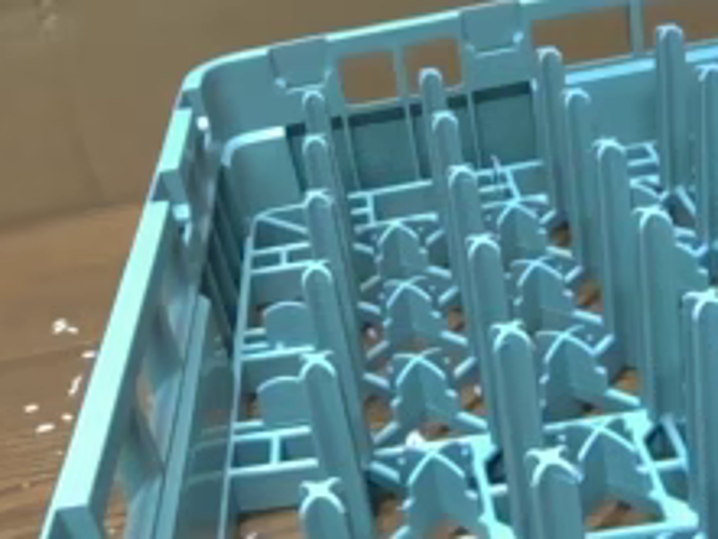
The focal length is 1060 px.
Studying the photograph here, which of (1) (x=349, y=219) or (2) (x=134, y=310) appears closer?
(2) (x=134, y=310)

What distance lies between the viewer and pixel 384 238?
19.32 inches

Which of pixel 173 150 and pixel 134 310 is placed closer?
pixel 134 310

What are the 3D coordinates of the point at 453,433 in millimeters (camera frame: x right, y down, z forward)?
(34, 60, 396)

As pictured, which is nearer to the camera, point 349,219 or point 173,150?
point 173,150

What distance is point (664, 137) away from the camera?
1.615 ft

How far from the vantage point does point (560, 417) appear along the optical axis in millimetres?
389

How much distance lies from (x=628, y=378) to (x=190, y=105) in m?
0.22

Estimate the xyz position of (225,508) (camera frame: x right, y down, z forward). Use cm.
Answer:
(-4.6, 8.1, 36.0)

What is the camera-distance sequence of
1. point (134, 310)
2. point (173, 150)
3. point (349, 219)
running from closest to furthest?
point (134, 310) < point (173, 150) < point (349, 219)

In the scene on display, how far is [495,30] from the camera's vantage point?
510mm

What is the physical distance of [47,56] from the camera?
0.59 metres

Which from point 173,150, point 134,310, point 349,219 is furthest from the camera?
point 349,219

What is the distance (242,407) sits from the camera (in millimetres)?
427

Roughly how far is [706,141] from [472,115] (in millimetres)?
117

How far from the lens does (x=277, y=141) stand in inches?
20.51

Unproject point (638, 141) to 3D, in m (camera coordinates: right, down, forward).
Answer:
(0.138, -0.064, 0.532)

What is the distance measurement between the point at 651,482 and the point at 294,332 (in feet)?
0.55

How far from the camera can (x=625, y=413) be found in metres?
0.38

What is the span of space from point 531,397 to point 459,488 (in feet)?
0.18

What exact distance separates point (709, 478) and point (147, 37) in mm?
399

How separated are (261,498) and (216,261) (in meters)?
0.12

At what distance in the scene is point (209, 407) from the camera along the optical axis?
14.91 inches
